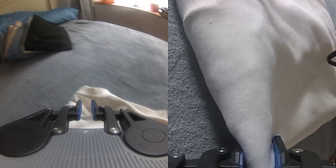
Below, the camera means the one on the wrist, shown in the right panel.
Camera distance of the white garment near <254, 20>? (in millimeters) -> 152
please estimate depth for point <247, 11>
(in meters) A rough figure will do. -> 0.15
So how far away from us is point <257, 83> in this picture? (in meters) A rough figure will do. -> 0.14
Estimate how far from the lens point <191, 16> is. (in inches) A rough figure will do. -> 6
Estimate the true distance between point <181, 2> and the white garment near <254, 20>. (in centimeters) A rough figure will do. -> 6
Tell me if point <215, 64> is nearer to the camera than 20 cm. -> yes
